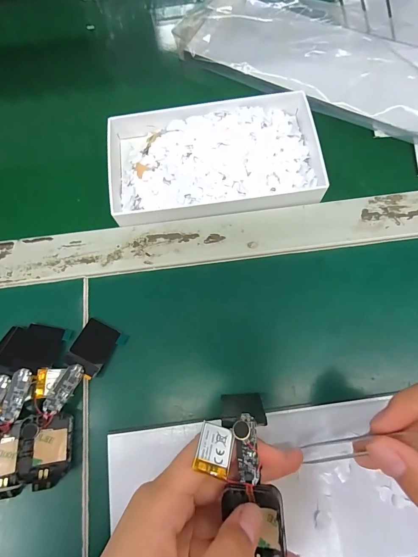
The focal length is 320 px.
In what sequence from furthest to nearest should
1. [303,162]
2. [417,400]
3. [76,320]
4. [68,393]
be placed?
[303,162] → [76,320] → [68,393] → [417,400]

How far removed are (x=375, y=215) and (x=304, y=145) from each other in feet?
0.286

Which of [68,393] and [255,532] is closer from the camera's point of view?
[255,532]

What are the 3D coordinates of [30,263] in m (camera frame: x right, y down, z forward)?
(-0.147, -0.013, 0.260)

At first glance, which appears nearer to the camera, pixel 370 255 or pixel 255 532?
pixel 255 532

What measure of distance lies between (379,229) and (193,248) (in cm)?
15.2

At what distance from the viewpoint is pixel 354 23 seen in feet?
1.093

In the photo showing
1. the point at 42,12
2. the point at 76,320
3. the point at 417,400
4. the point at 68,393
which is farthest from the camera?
the point at 42,12

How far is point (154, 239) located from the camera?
0.263 metres

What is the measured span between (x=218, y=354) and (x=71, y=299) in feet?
0.409

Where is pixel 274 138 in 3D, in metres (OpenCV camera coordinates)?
(0.057, -0.122, 0.276)

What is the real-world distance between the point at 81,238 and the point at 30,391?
123 mm

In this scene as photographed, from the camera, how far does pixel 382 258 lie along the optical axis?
0.247 meters

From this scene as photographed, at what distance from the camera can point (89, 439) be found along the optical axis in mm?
222

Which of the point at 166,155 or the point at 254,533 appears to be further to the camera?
the point at 166,155

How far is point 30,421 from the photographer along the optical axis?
209 millimetres

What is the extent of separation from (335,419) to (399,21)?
15.57 inches

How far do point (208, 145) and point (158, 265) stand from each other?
11.4cm

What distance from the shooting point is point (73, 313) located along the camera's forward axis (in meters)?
0.247

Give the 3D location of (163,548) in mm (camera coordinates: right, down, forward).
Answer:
(-21, 124, 146)

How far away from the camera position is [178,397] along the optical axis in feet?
0.815

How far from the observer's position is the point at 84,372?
227mm

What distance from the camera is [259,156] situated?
27.1cm
